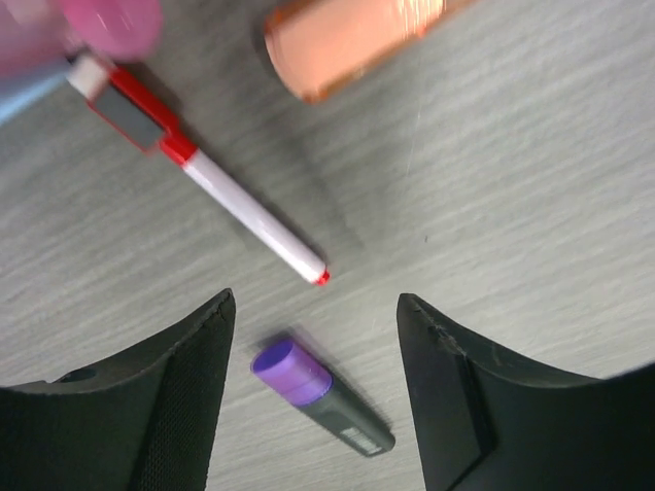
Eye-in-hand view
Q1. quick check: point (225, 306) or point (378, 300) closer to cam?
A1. Point (225, 306)

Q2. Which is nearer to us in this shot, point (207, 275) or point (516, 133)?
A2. Point (516, 133)

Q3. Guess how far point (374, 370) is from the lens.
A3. 8.4 in

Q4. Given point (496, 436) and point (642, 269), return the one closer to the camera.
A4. Point (496, 436)

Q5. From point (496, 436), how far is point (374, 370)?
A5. 5.9 in

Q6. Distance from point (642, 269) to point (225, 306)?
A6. 7.0 in

